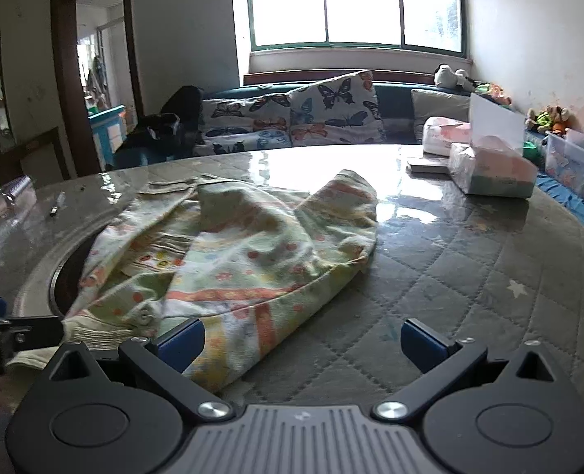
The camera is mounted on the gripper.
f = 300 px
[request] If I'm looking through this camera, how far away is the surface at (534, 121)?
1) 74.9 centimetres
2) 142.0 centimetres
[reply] 2
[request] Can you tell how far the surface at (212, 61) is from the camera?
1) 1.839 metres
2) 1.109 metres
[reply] 1
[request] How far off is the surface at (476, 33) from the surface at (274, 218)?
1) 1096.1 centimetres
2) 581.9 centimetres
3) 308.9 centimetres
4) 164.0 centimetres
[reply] 3
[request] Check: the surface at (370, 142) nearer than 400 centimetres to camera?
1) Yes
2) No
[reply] 1
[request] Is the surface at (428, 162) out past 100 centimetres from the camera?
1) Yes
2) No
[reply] 2
